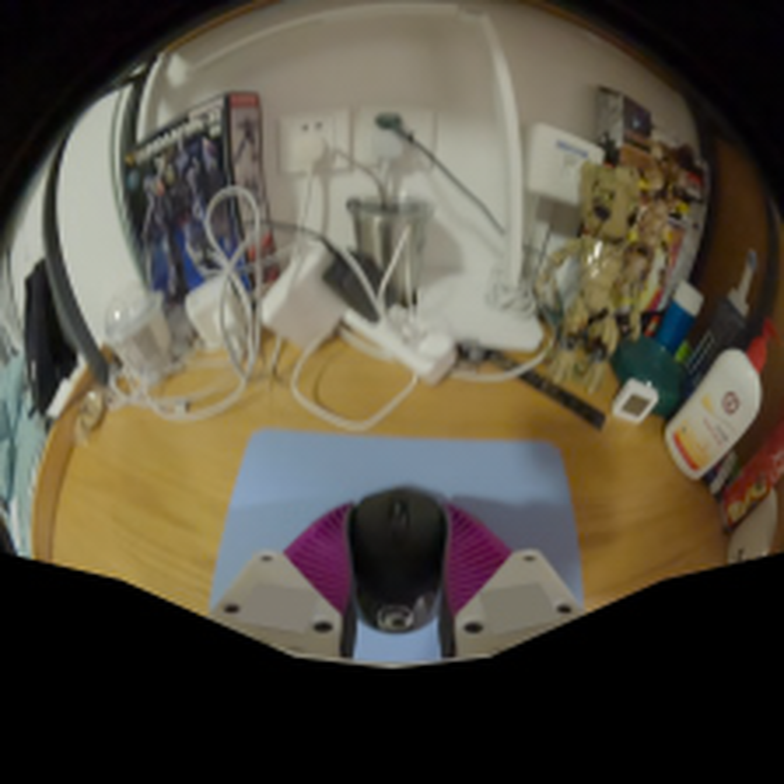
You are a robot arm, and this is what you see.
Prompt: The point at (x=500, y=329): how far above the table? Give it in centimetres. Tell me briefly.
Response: It's 1.5 cm up.

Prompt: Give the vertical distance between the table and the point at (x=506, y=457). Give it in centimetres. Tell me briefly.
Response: Its height is 0.0 cm.

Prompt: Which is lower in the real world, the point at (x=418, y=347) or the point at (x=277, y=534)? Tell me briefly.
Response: It's the point at (x=277, y=534).

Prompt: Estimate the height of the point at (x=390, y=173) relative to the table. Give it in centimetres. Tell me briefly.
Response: Its height is 15.6 cm.

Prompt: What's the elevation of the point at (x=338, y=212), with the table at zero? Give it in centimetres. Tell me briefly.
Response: Its height is 10.3 cm.

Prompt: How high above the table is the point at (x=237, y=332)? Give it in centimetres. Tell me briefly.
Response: It's 3.4 cm up.

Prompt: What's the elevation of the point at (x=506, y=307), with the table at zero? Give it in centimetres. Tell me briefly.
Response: It's 2.2 cm up.

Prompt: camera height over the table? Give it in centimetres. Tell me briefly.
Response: It's 21.1 cm up.

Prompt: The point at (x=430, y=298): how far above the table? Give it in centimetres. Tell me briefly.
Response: It's 1.9 cm up.

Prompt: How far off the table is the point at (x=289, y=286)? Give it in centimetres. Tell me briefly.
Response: It's 8.2 cm up.

